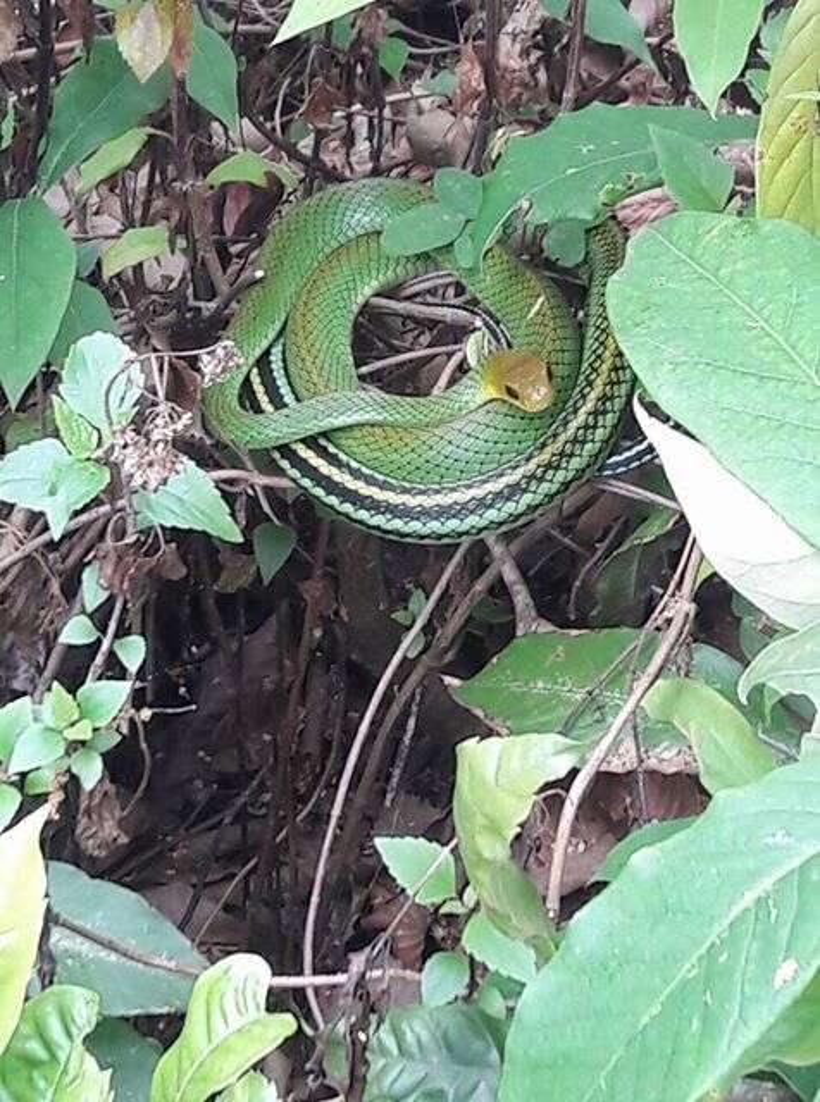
What's the depth to the green leaf at column 590, row 162? Report lengths in millimeters. Just the number.
1048
From where this photo was taken, how far away is point column 531, row 398? Report lengths in millimeters. Just the number.
1154
What's the depth to the thin twig at column 354, row 767? Report lengths in millimeters. Just the number.
1220
What is the distance between the camera and point column 484, row 407? Report lengths in millimeters. Just the number.
1172
Depth estimate for point column 209, row 710, please. Report lengths in millimeters. Just the number.
1415
distance the green leaf at column 590, row 162 and the thin twig at column 354, row 767
Report lengths in millimeters. Just the number.
363
